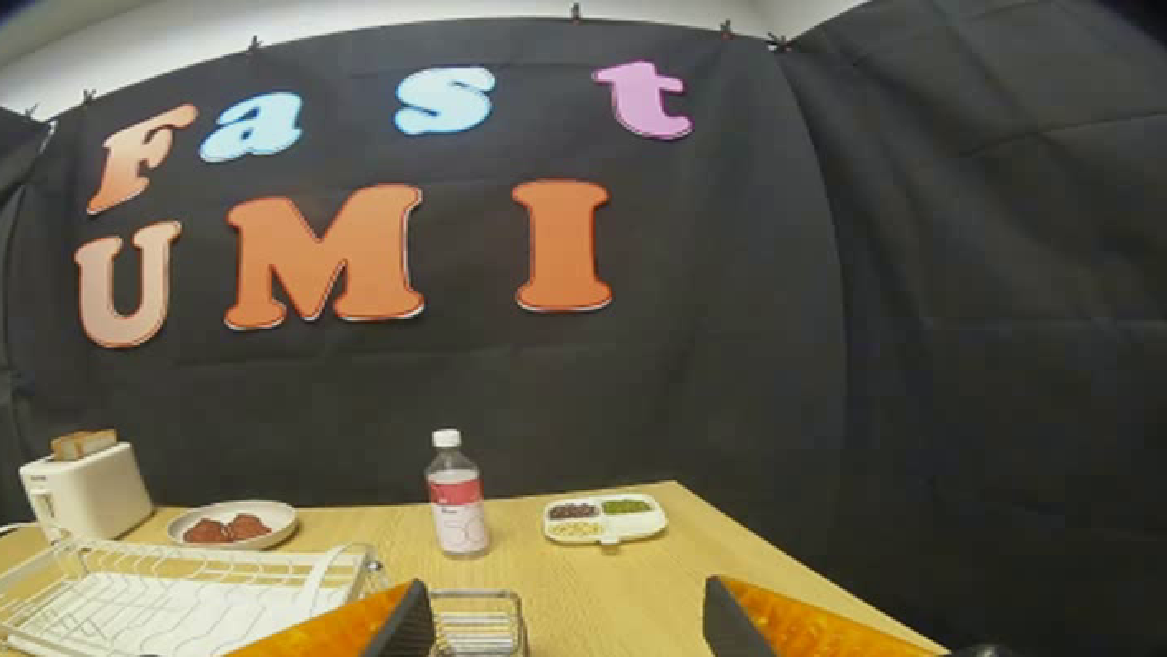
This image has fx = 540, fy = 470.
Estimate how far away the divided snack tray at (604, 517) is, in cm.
69.0
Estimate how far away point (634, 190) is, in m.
0.856
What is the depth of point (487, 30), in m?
0.805
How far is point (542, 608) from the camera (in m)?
0.481
